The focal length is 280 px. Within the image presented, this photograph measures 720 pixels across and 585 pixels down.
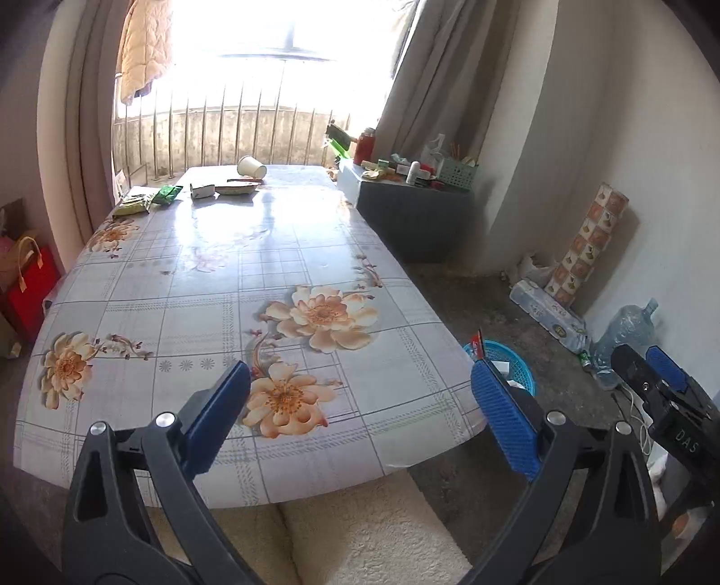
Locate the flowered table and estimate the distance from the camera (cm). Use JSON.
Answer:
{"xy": [216, 288], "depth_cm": 32.8}

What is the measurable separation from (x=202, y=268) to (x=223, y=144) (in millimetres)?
2062

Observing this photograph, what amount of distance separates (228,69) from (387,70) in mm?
1206

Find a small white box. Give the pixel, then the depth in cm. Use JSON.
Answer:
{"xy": [201, 190], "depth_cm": 52.1}

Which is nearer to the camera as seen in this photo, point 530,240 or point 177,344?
point 177,344

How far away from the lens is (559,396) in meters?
0.863

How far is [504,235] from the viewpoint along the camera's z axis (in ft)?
4.367

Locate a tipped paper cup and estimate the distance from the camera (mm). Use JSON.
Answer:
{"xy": [252, 166], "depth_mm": 759}

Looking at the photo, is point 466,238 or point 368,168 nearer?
point 368,168

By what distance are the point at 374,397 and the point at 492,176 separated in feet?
4.381

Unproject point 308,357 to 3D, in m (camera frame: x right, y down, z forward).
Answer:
(-0.057, 0.074, 0.280)

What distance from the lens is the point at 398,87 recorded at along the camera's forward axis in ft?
3.442

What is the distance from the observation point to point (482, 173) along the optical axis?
4.205ft

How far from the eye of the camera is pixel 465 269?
1468 mm

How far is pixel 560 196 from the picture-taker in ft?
4.160

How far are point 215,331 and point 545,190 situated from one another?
1597 mm

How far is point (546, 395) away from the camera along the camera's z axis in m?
0.863

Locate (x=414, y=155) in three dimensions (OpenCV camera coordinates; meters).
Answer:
(0.273, -0.687, 1.311)

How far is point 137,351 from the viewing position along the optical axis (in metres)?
0.223

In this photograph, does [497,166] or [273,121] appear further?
[273,121]

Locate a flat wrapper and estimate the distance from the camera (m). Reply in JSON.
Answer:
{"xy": [236, 188], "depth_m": 0.557}
